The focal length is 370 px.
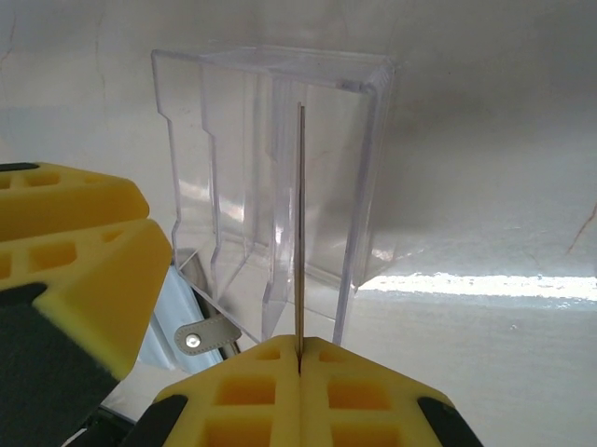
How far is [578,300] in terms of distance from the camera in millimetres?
126

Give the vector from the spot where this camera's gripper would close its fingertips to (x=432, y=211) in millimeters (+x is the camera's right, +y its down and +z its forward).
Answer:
(52, -38, 50)

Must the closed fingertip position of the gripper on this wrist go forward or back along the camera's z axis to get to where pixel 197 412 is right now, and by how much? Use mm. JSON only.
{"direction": "back", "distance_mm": 35}

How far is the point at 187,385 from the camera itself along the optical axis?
0.219 feet

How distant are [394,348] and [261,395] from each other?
12.4cm

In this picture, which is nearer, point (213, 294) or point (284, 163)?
point (284, 163)

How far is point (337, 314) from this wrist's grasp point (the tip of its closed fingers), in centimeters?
10.2

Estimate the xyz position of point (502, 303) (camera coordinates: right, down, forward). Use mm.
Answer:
(80, 31, 141)

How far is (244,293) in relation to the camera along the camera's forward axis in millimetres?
232

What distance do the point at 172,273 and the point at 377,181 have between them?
0.574 ft

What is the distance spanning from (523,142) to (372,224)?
2.56 inches

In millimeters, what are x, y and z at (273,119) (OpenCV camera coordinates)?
(-11, -48, 170)

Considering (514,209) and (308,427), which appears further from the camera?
(514,209)

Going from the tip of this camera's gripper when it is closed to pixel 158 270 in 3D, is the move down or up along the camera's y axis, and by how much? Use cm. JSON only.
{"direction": "up", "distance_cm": 2.0}

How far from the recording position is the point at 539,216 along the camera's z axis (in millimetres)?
123

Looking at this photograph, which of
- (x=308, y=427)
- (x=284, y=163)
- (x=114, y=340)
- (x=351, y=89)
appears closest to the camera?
(x=308, y=427)

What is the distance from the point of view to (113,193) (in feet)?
0.399

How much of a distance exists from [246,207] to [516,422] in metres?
0.162

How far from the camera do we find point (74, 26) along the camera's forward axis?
23.4 centimetres

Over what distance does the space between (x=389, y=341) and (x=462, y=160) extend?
0.096 meters

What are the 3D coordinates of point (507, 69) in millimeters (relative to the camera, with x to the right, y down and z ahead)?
(66, -48, 113)

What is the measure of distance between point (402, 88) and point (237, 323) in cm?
18.3

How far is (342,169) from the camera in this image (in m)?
0.160

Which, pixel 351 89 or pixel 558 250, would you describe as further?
pixel 351 89

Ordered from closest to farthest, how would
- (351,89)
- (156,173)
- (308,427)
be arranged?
(308,427), (351,89), (156,173)

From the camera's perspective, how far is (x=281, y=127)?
0.169 metres

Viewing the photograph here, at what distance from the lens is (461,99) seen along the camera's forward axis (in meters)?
0.124
